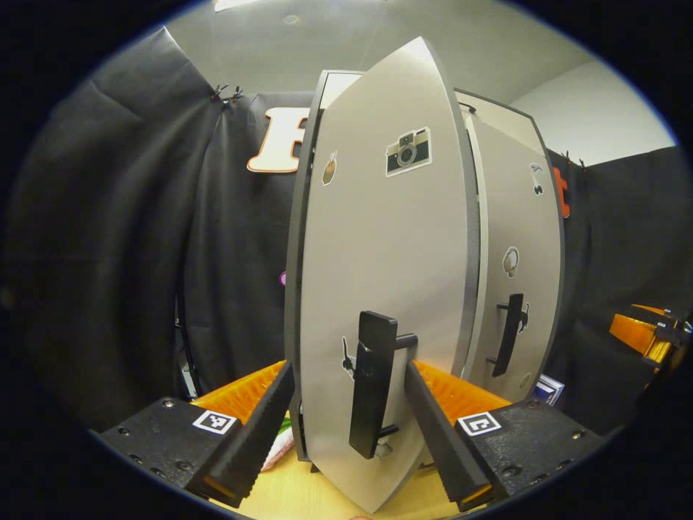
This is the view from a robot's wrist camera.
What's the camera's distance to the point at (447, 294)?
About 123 millimeters
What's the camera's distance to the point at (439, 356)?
About 121 millimeters
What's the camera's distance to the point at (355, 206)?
About 210 millimeters
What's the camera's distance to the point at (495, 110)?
About 344 millimeters
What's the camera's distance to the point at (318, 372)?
About 250 millimeters
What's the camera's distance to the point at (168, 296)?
About 451 millimeters
